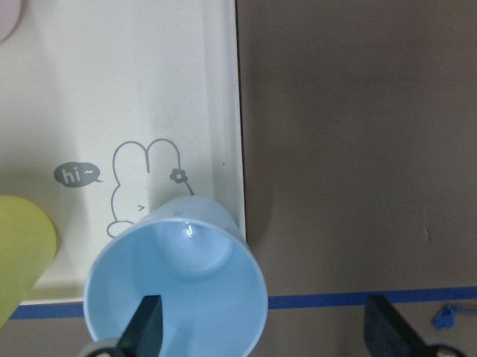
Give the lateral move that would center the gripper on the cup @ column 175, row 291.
Left by 5.2 centimeters.
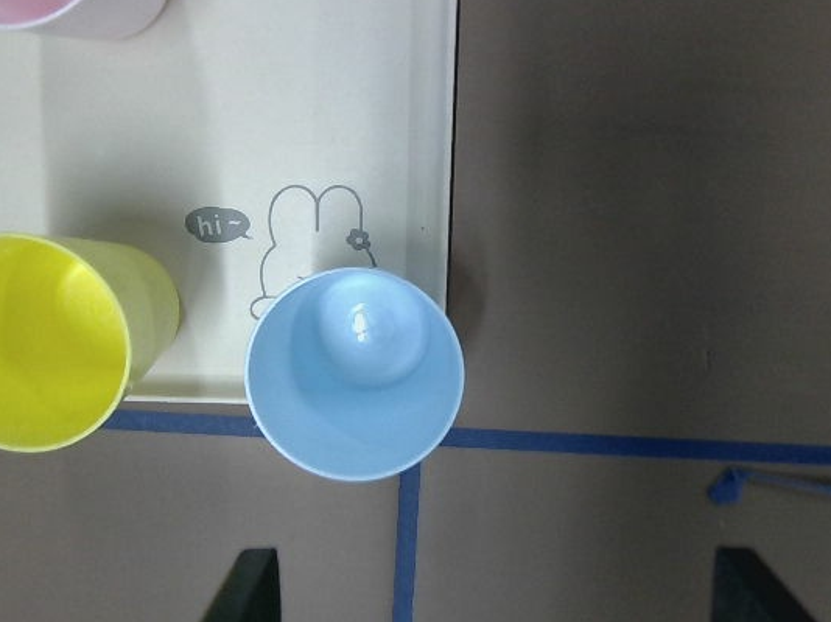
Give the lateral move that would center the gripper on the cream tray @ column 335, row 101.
Left by 6.2 centimeters.
